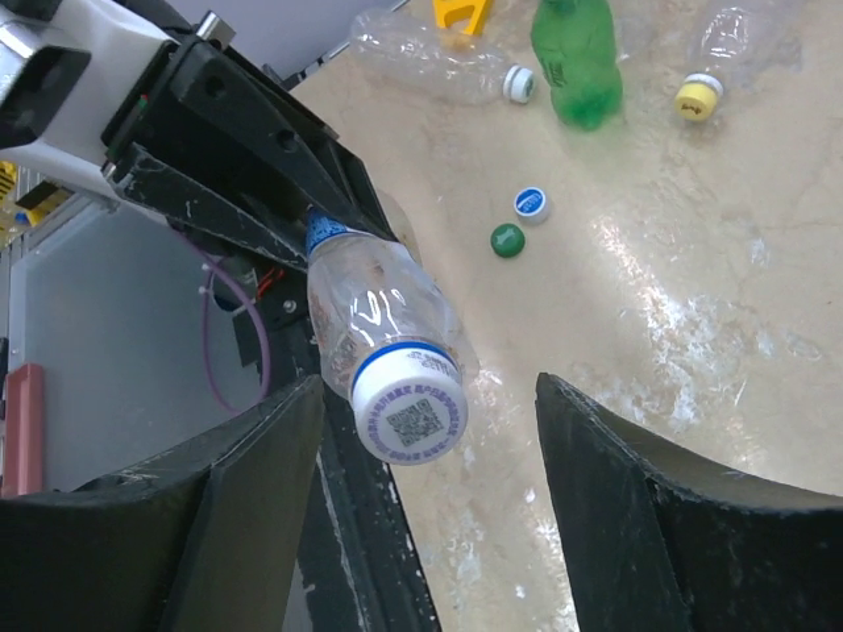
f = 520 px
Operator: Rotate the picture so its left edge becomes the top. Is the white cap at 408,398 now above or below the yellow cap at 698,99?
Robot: above
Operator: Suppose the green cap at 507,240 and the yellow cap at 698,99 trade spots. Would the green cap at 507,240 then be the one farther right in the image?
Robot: yes
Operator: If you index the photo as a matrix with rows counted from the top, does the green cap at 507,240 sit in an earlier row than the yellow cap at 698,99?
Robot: no
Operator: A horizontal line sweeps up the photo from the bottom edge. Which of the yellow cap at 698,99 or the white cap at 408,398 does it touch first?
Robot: the white cap
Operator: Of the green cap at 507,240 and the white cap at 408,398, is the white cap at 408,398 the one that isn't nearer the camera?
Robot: no
